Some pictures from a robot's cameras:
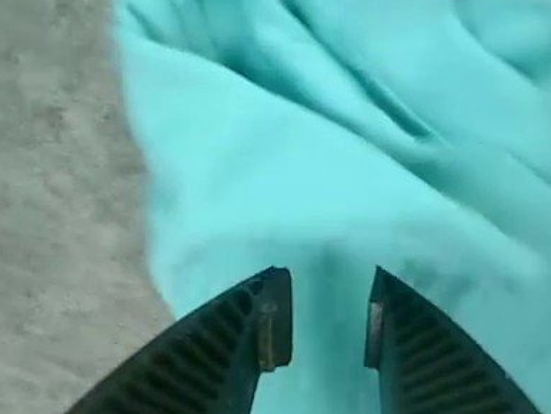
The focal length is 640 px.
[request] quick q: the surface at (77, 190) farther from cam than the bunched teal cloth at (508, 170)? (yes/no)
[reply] Yes
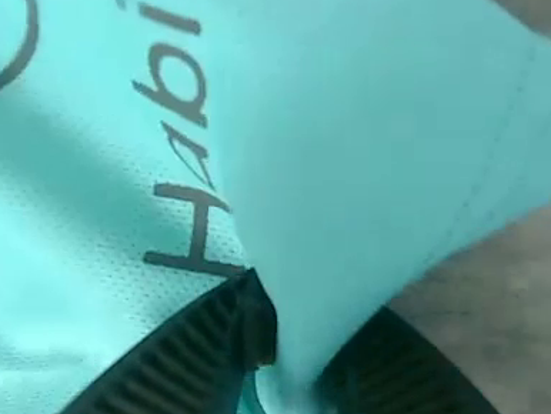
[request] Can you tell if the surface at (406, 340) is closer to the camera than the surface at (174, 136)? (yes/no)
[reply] Yes
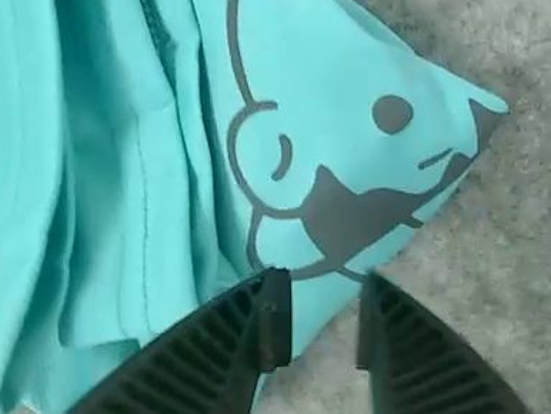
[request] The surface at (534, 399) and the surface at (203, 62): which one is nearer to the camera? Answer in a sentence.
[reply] For the surface at (534, 399) versus the surface at (203, 62), closer to the camera is the surface at (203, 62).
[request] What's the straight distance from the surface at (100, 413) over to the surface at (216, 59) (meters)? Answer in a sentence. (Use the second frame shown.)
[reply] From the surface at (100, 413) to the surface at (216, 59) it is 0.065m.
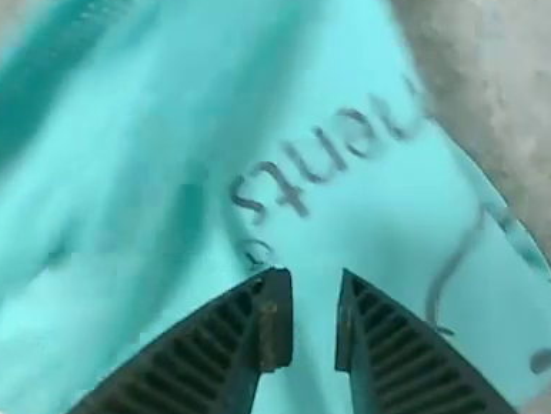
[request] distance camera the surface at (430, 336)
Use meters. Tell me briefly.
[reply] The depth of the surface at (430, 336) is 0.109m.
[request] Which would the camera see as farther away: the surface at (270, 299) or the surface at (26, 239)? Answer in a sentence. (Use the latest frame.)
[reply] Comparing the surface at (26, 239) and the surface at (270, 299), the more distant object is the surface at (26, 239).
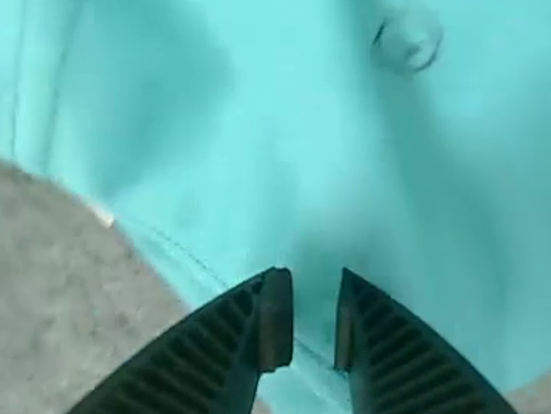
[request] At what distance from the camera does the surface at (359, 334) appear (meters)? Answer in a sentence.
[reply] The estimated depth of the surface at (359, 334) from the camera is 0.112m.
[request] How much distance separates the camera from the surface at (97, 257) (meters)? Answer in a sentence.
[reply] From the look of it, the surface at (97, 257) is 0.177m from the camera.
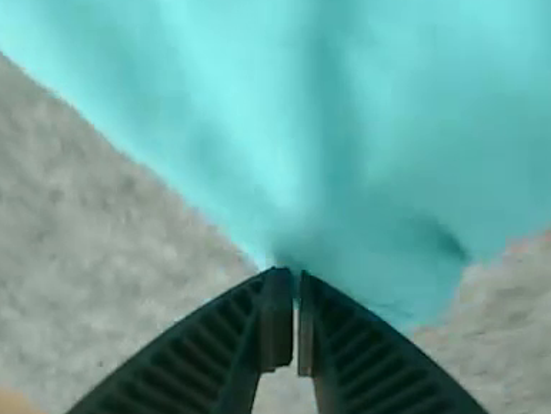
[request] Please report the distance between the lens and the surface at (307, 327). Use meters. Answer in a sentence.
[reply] From the look of it, the surface at (307, 327) is 0.121m from the camera.
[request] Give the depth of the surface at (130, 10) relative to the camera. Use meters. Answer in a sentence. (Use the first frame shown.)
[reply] The surface at (130, 10) has a depth from the camera of 0.128m.
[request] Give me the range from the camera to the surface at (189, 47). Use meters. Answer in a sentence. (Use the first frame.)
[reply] The z-distance from the camera to the surface at (189, 47) is 0.126m.
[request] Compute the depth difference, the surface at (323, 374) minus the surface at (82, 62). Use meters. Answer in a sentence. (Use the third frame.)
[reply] The distance from the camera to the surface at (323, 374) exceeds that to the surface at (82, 62) by 0.044m.
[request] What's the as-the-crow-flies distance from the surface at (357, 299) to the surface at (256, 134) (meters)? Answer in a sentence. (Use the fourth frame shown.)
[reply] The distance of the surface at (357, 299) from the surface at (256, 134) is about 0.058m.
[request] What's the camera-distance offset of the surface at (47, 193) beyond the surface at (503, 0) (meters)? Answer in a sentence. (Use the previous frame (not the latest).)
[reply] The depth of the surface at (47, 193) exceeds that of the surface at (503, 0) by 0.043m.
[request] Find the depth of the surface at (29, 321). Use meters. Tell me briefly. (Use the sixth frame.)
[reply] The surface at (29, 321) lies at roughly 0.210m from the camera.
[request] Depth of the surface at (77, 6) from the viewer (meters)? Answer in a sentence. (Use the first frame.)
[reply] The range from the camera to the surface at (77, 6) is 0.134m.
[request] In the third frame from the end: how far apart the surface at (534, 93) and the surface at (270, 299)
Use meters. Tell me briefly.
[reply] Straight-line distance, the surface at (534, 93) to the surface at (270, 299): 0.106m.
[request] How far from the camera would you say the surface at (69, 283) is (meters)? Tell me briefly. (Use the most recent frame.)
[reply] The scene depth at the surface at (69, 283) is 0.199m.
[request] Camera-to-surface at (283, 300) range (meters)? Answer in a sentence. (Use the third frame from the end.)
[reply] The estimated depth of the surface at (283, 300) from the camera is 0.124m.
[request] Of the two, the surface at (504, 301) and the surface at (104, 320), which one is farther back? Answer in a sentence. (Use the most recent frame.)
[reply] Given the surface at (504, 301) and the surface at (104, 320), the farther one from the lens is the surface at (104, 320).
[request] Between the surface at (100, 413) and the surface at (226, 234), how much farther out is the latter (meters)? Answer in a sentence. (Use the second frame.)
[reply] The distance from the camera to the surface at (226, 234) exceeds that to the surface at (100, 413) by 0.048m.
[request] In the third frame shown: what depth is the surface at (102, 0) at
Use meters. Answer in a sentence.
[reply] The distance from the camera to the surface at (102, 0) comes out to 0.169m.
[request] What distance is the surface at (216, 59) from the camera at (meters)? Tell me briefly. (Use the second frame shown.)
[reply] The scene depth at the surface at (216, 59) is 0.122m.
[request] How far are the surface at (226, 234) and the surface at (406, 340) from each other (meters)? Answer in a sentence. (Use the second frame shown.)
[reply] Going straight from the surface at (226, 234) to the surface at (406, 340) covers 0.049m.
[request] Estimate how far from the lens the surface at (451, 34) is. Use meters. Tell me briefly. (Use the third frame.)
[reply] The camera is separated from the surface at (451, 34) by 0.184m.
